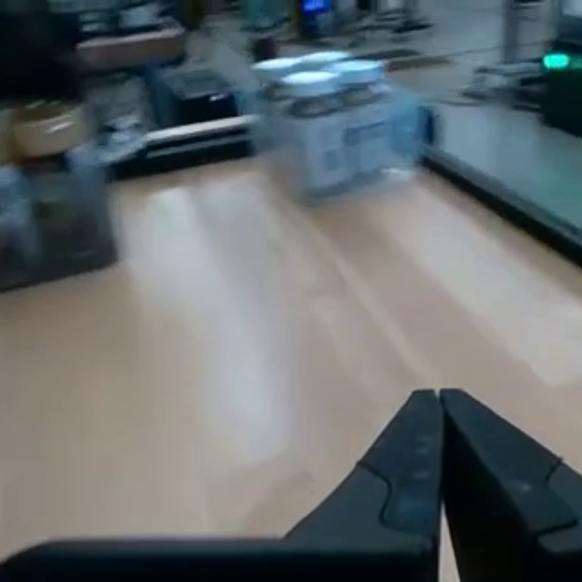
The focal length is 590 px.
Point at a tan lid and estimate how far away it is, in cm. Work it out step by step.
Position in the image: (51, 124)
Endpoints: (14, 134), (88, 121)
Size in the image = sqrt((88 - 14)**2 + (134 - 121)**2) = 75 px
Physical size ~ 5.2 cm
Depth = focal length * physical size / size in the image = 590 * 5.2 / 75 = 40.9 cm
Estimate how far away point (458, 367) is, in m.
0.337
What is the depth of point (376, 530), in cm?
6.0
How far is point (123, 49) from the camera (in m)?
0.509
